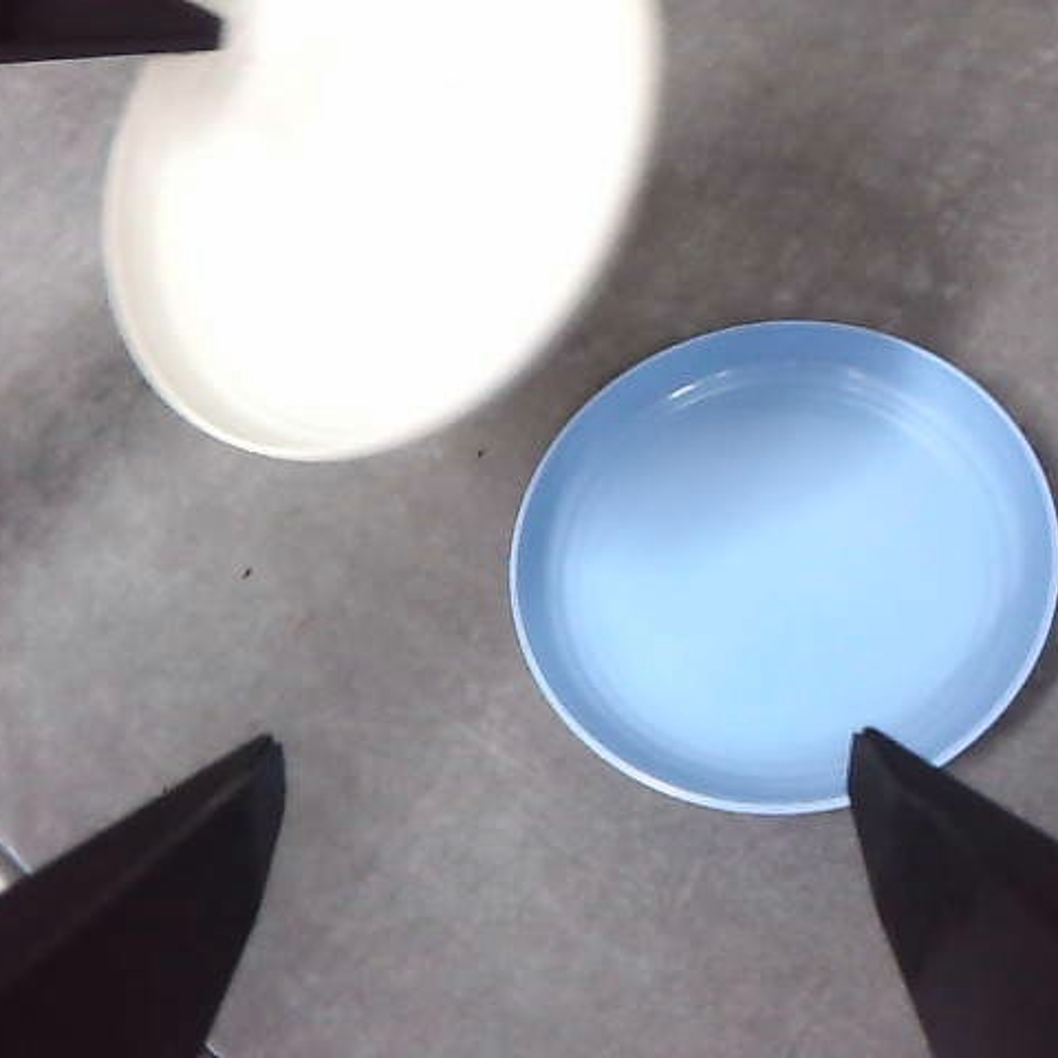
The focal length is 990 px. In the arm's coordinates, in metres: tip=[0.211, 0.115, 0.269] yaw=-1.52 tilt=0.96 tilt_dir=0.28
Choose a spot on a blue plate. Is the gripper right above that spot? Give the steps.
Blue plate: pixel (785, 541)
Spot straight below the gripper: (797, 1001)
Gap right in the image ≈ 0.016 m
Gap up in the image ≈ 0.161 m
Image right, in the arm's axes = (cos(yaw), sin(yaw)) = (cos(-1.52), sin(-1.52)) = (0.051, -0.999)
Image up, in the arm's axes = (-sin(yaw), cos(yaw)) = (0.999, 0.051)
Move = gap right · image right + gap up · image up = 0.016 · (0.051, -0.999) + 0.161 · (0.999, 0.051) = (0.162, -0.008) m
Goal = tip + move = (0.211, 0.115) + (0.162, -0.008) = (0.373, 0.107) m
Length of the move = √(0.162² + (-0.008)²) = 0.162 m
Lined up (within 0.02 m)? 0.162 ≥ 0.02, so no
